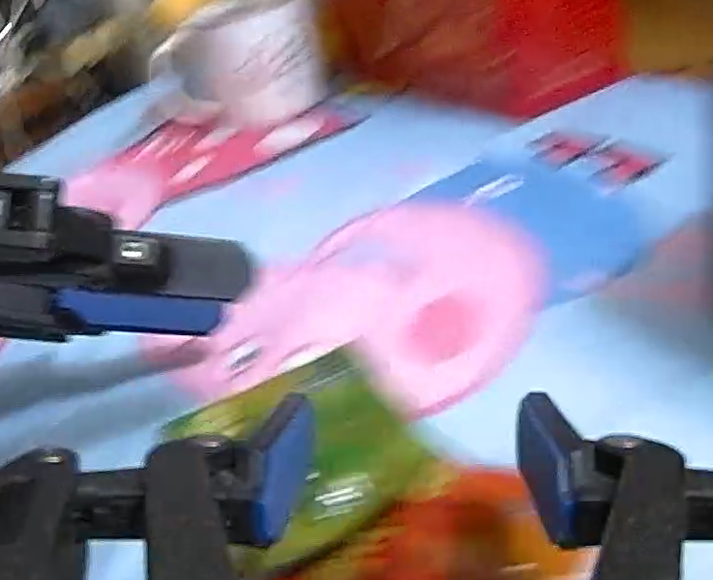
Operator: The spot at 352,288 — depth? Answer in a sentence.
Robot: Relative to the camera, the spot at 352,288 sits at a depth of 0.283 meters.
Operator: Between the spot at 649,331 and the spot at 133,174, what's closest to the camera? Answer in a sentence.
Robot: Of the spot at 649,331 and the spot at 133,174, the one in front from the camera's view is the spot at 649,331.
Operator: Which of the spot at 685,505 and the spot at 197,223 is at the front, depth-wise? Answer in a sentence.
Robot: From the camera's viewpoint, the closer of the spot at 685,505 and the spot at 197,223 is the spot at 685,505.
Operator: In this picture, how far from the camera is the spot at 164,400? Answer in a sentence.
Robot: The depth of the spot at 164,400 is 0.253 meters.
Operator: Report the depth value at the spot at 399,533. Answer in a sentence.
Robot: The spot at 399,533 sits 0.168 meters from the camera.
